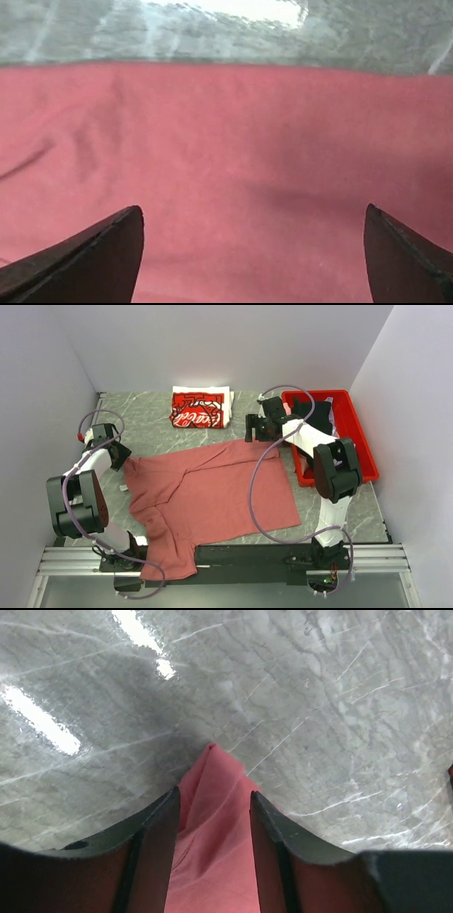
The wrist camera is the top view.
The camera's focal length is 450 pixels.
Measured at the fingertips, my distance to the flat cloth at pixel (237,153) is 5.5 cm.
